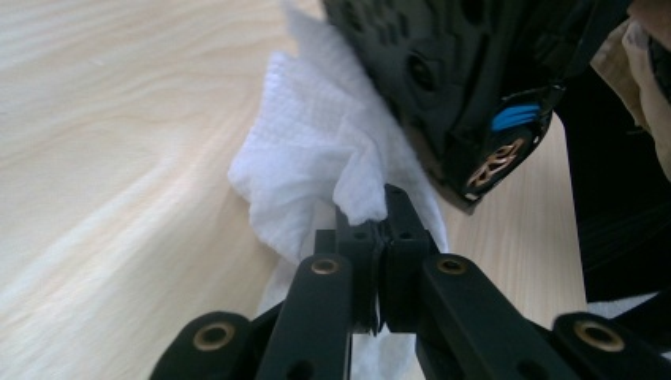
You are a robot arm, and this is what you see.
With point column 472, row 271 set to zero depth, the wipe near column 317, row 149 sits at 4.0cm.
Point column 195, row 117 lies at roughly 14.7cm from the camera.
Along the camera's viewing axis, point column 56, row 32 is 13.8cm out.
From the look of it, point column 154, row 357 is 9.8cm from the camera.
